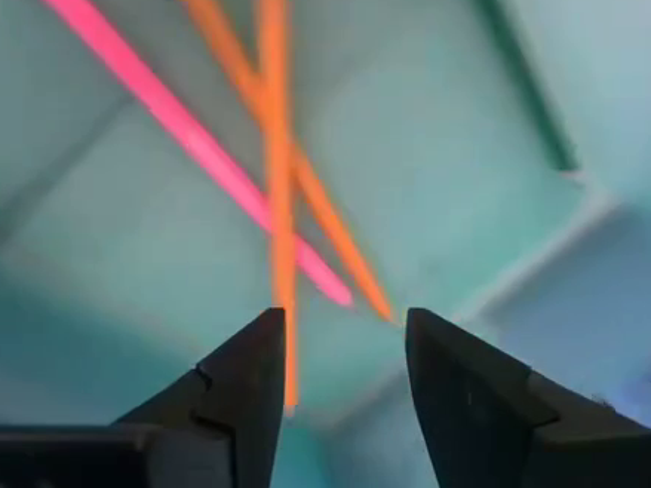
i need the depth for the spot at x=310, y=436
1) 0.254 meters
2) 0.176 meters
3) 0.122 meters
1
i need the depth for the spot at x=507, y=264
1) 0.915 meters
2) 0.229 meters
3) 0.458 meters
2
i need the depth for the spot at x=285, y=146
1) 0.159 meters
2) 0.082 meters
1
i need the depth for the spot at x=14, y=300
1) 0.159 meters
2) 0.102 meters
1
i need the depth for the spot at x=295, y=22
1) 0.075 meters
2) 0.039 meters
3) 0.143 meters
3
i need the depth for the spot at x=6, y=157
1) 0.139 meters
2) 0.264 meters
1
